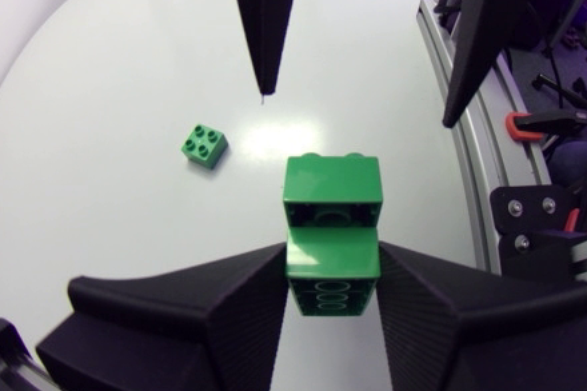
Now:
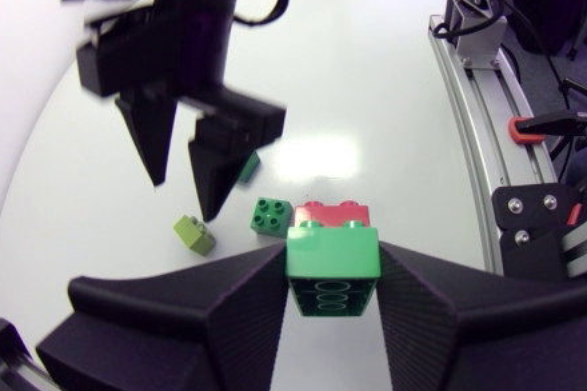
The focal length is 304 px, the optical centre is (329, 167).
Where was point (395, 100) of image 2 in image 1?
[381, 85]
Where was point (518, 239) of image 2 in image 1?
[518, 244]
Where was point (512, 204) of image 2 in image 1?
[512, 207]
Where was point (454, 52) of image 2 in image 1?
[448, 38]
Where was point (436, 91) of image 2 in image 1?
[426, 78]
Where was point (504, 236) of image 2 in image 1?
[504, 241]
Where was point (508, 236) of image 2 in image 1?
[508, 241]
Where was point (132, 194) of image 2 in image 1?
[87, 180]
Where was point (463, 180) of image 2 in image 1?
[454, 176]
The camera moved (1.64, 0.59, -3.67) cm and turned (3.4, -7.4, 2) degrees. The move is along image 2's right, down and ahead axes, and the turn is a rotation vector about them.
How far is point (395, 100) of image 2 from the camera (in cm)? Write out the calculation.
Match in image 1: (381, 85)
Lens distortion: small
Corrected for the turn = (381, 85) rotated by (-3.4, 7.4, -2) degrees = (419, 99)
Parallax in x = 419 − 395 = 24 px
Pixels from centre = 419 − 329 = 90 px
Depth = (focal length × move right − pixels from centre × move ahead) ÷ parallax = (304 × 1.64 − 90 × (-3.67)) ÷ 24 = (498.56 − (-330.3)) ÷ 24 = 828.86 ÷ 24 = 34.5 cm
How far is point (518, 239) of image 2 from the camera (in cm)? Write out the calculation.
Match in image 1: (518, 244)
Lens distortion: too large to triangulate
Depth by eye ≈ 20.5 cm
